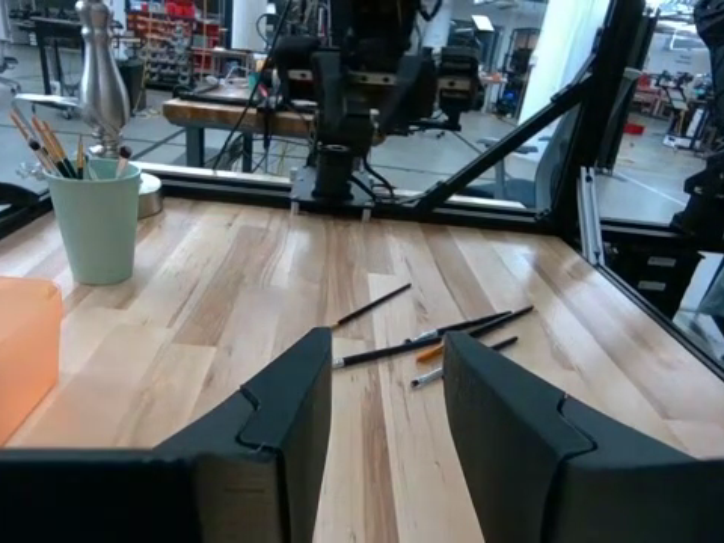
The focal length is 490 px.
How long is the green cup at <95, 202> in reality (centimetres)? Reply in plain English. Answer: Approximately 12.3 centimeters.
